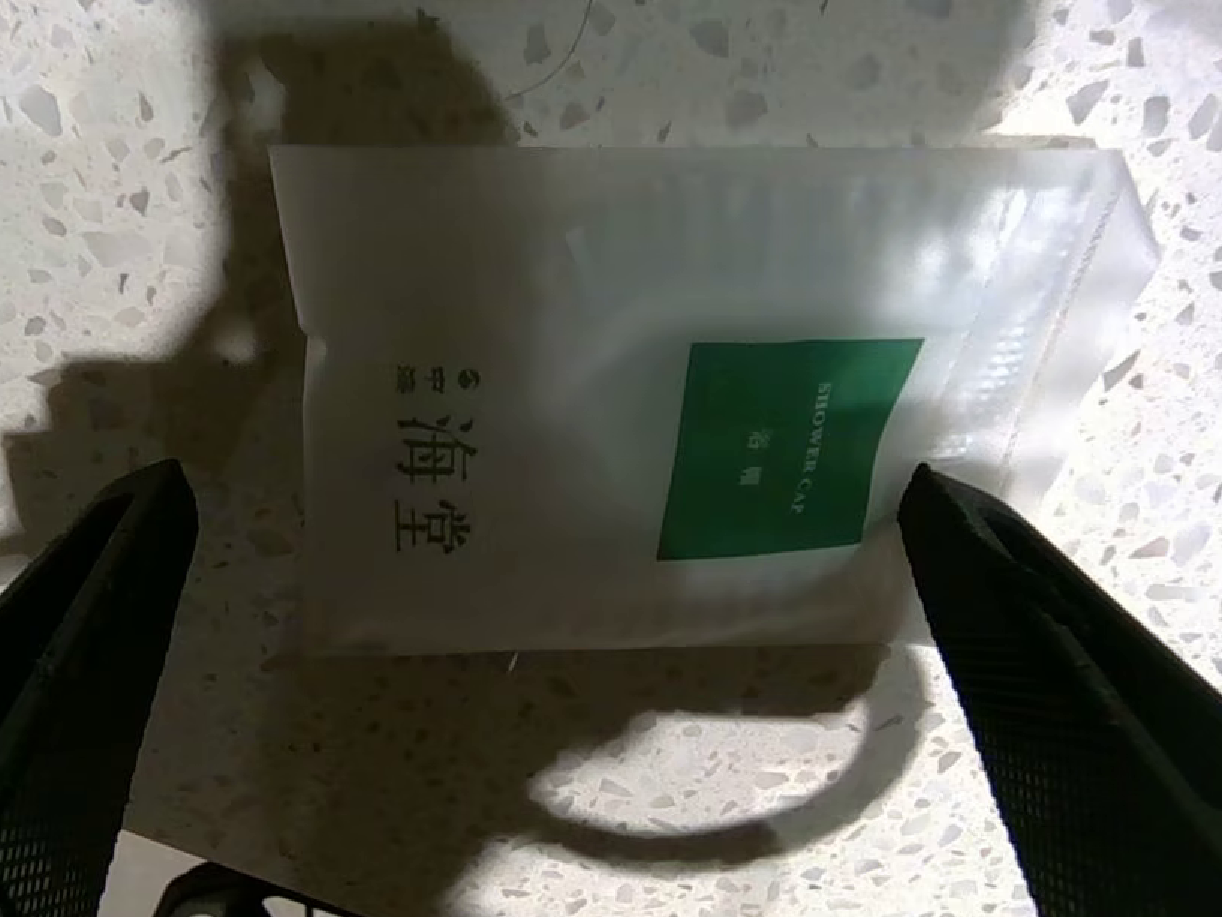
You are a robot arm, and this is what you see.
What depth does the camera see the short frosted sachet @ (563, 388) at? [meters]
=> 0.118 meters
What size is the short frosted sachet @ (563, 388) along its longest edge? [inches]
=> 3.8 inches
